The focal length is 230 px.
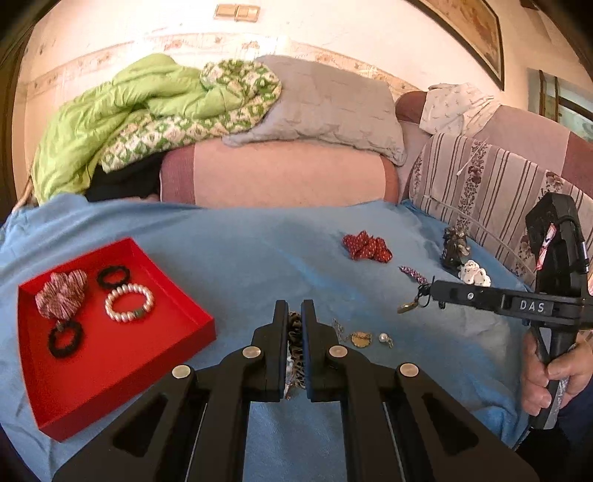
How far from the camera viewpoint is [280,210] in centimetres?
60.3

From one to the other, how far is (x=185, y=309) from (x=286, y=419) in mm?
172

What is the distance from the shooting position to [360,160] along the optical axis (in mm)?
711

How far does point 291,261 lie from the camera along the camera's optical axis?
0.390 meters

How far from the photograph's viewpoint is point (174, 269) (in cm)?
32.0

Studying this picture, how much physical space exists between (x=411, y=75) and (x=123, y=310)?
56.43 inches

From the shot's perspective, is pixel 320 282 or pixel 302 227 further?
pixel 302 227

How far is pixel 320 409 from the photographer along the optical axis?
6.80 inches

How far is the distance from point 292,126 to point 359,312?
1.715 feet

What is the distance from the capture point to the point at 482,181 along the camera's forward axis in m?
0.497

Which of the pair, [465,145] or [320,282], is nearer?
[320,282]

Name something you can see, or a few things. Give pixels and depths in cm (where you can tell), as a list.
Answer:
- blue bedspread (259, 267): 36.3 cm
- shallow red square tray (178, 315): 24.5 cm
- white pearl bracelet (129, 302)
- leopard-print fabric band (295, 347)

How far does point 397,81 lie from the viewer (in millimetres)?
829

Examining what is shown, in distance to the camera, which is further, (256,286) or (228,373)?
(256,286)

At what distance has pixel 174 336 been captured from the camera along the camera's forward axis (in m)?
0.217

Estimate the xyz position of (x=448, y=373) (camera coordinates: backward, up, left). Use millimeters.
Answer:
(-204, -156, -192)

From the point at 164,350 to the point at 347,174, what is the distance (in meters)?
0.685

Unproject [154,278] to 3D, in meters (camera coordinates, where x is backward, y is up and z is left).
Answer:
(-0.284, -0.044, 0.204)
